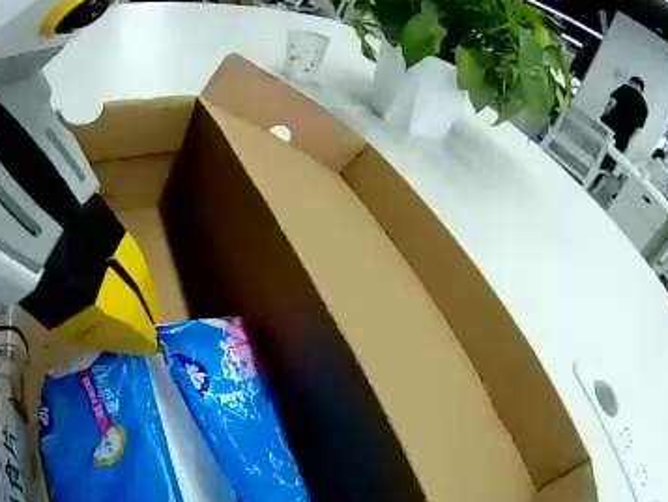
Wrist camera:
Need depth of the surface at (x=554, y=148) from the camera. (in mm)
2702mm.

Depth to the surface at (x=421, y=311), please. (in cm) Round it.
23cm.

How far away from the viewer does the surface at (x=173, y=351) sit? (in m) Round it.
0.14m.

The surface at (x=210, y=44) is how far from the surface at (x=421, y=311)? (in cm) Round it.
73cm.

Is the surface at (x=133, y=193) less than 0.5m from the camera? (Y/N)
Y.

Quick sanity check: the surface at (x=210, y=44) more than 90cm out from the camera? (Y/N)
N.

